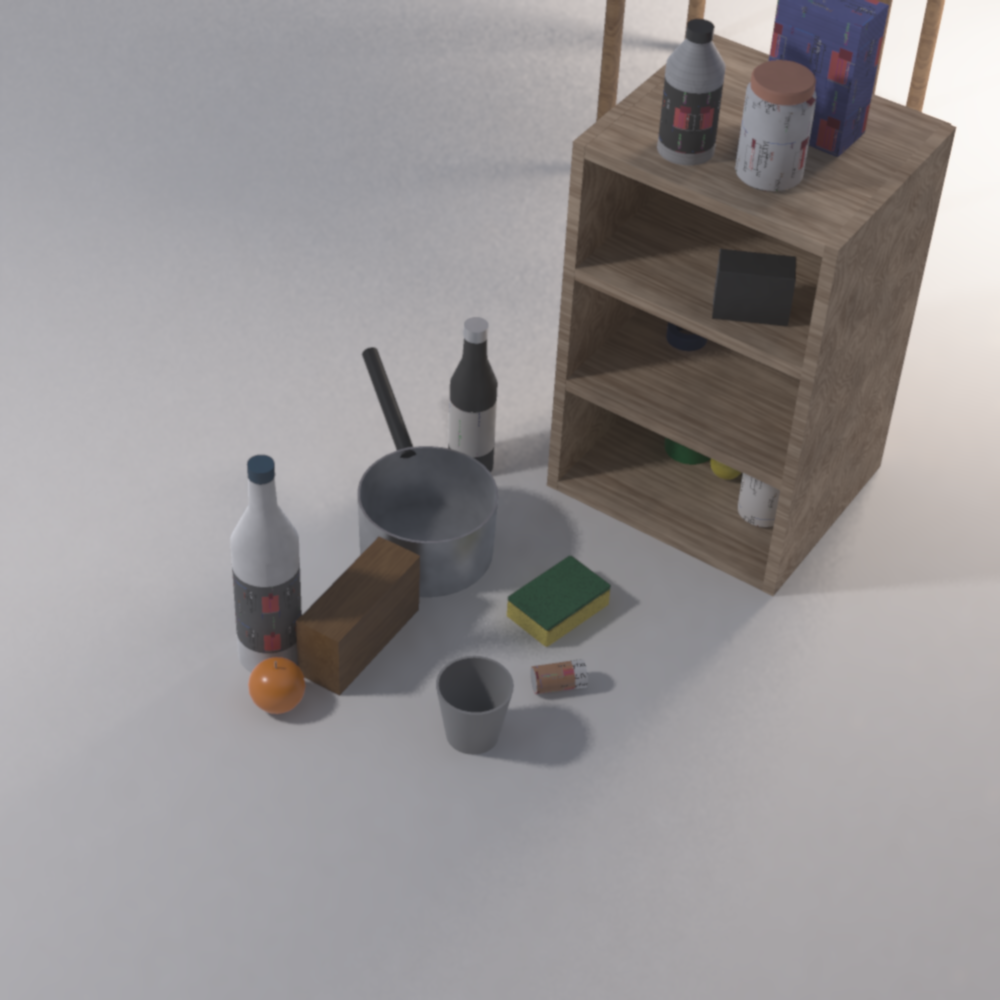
At what distance from the camera does the block located at [358, 615] appear? (Unit: m)
Answer: 2.39 m.
Can you tell how far the surface at [379, 113] is from the camera? (Unit: m)
Answer: 3.29 m.
How far away does the bottle located at [692, 97] sit from the point where this was shot? (Unit: m)
Answer: 2.24 m.
I want to know how far the box located at [833, 61] is from the camera. (Unit: m)
Answer: 2.26 m.
Of the surface at [421, 118] and the surface at [671, 499], which lies nearer to the camera?
Answer: The surface at [671, 499].
what is distance of the battery located at [559, 676] to the camera
(Unit: m)
Answer: 2.42 m.
